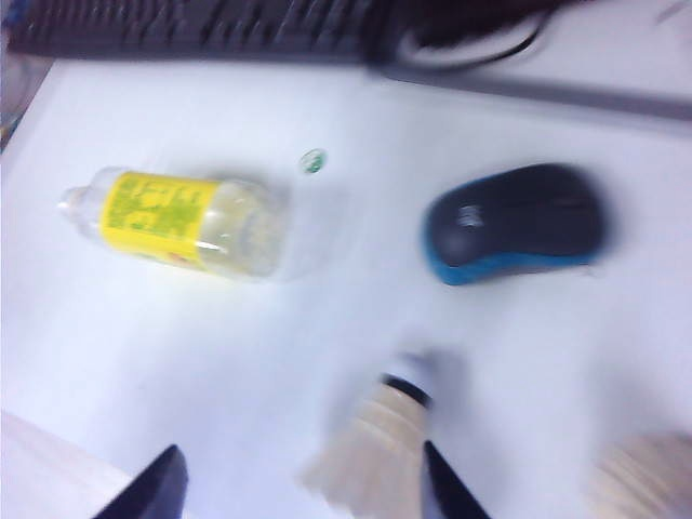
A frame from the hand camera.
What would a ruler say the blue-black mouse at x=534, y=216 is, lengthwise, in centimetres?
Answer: close to 9.0 cm
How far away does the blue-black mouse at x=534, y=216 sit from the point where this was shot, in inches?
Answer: About 9.7 in.
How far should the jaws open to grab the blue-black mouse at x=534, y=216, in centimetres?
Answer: The blue-black mouse at x=534, y=216: about 5.3 cm.
